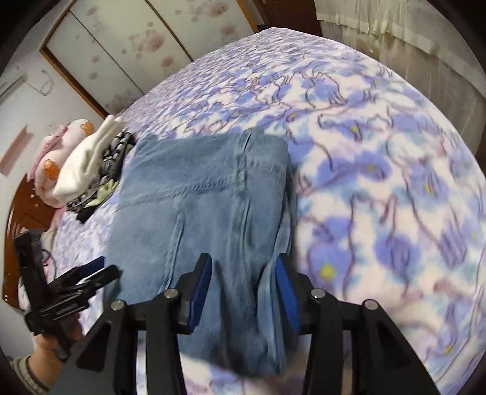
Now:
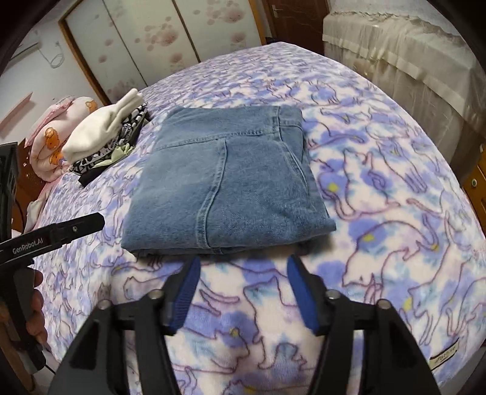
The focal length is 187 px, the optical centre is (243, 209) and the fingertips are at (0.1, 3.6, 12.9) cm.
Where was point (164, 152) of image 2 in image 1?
[123, 213]
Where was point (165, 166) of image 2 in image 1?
[125, 234]
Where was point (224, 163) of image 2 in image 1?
[180, 236]
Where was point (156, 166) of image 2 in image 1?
[117, 234]
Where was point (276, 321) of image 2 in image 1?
out of view
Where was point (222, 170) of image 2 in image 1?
[175, 248]
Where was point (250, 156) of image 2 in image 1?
[207, 227]
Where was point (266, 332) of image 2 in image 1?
out of view
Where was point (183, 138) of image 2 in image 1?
[142, 192]
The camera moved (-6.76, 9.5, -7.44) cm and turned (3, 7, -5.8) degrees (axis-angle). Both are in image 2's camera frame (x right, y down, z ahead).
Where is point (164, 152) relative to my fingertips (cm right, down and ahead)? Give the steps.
In image 1: (123, 213)
Lens distortion: too large to triangulate
Depth ≈ 28.7 cm
Right of the camera ≈ -13.5 cm
Down from the camera ≈ -9.6 cm
Offset = (right, down, depth) - fingertips = (-13.5, -9.6, 28.7) - (0.1, 3.6, 12.9) = (-13.6, -13.2, 15.8) cm
Between the fingers? no
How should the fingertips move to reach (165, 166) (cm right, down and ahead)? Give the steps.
In image 1: (125, 234)
Lens distortion: too large to triangulate
Depth ≈ 27.2 cm
Right of the camera ≈ -12.3 cm
Down from the camera ≈ -6.8 cm
Offset = (right, down, depth) - fingertips = (-12.3, -6.8, 27.2) - (0.1, 3.6, 12.9) = (-12.4, -10.4, 14.3) cm
Between the fingers? no
